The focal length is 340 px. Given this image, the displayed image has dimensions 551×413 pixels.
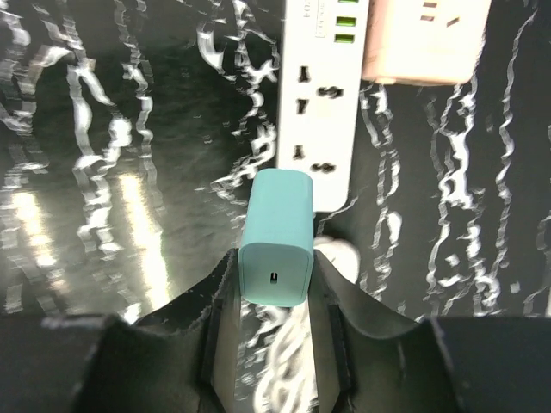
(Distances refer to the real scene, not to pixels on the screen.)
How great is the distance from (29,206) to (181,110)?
0.144 meters

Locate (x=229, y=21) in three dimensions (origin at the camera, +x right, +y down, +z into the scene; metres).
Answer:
(-0.033, -0.128, 0.226)

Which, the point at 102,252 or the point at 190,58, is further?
the point at 102,252

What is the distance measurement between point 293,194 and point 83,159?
19.4 centimetres

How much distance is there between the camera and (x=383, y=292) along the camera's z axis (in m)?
0.299

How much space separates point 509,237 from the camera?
0.287m

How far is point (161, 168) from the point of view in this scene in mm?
256

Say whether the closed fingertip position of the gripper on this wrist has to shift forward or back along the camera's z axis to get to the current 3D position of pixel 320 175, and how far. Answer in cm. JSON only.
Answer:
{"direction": "forward", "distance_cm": 8.3}

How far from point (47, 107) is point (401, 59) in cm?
24.0

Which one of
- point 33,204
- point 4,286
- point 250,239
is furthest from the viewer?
point 4,286

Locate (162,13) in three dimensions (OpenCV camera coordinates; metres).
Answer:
(-0.078, -0.131, 0.222)

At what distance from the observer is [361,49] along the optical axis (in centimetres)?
20.7

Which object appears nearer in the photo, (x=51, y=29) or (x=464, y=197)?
(x=51, y=29)

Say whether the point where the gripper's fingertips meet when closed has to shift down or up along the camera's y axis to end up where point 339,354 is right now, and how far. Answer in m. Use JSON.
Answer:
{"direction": "down", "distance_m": 0.018}

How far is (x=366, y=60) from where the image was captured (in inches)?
8.28

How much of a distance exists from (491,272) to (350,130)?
194 millimetres

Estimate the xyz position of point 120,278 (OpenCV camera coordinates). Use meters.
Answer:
(-0.135, 0.058, 0.286)

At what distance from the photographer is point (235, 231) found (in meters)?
0.276

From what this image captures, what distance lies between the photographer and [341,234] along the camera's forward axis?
28.0cm

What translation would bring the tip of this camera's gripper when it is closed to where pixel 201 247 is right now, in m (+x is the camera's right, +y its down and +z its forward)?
(-0.063, 0.011, 0.130)

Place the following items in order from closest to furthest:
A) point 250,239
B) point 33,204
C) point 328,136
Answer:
point 250,239
point 328,136
point 33,204

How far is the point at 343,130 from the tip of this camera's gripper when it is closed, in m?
0.111

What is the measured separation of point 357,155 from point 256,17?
121 millimetres

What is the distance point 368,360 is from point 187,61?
228 millimetres

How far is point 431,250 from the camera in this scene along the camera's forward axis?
28.8 cm

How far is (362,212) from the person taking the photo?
27.4 cm
